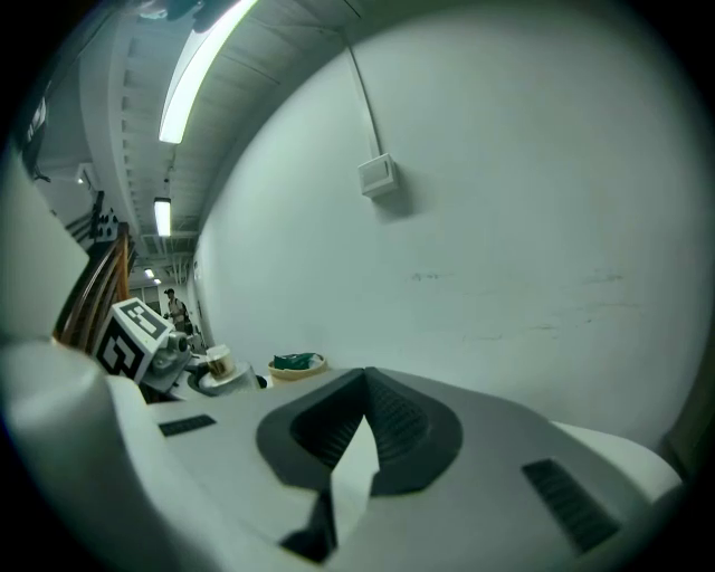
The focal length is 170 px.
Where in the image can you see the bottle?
[218,360]

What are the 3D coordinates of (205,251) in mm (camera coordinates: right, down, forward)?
(-2130, -447, 1824)

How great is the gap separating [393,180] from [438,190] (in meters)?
0.105

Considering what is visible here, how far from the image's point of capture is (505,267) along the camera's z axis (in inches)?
11.04

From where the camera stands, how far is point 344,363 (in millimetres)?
553

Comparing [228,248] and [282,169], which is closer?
[282,169]

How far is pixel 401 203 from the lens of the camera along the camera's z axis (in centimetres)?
38.8

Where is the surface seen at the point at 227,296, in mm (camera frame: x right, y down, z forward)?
(-1174, 109, 1273)

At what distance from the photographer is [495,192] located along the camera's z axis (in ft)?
0.883

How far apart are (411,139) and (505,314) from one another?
47.4cm

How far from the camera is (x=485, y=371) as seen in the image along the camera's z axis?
1.030ft

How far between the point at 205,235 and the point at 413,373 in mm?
2777

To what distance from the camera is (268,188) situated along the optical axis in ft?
2.386

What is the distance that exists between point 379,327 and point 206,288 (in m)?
2.784

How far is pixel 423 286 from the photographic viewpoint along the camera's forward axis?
0.383 m

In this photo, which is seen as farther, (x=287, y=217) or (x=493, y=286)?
(x=287, y=217)

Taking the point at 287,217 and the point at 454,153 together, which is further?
the point at 287,217

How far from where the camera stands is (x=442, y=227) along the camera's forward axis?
343 millimetres
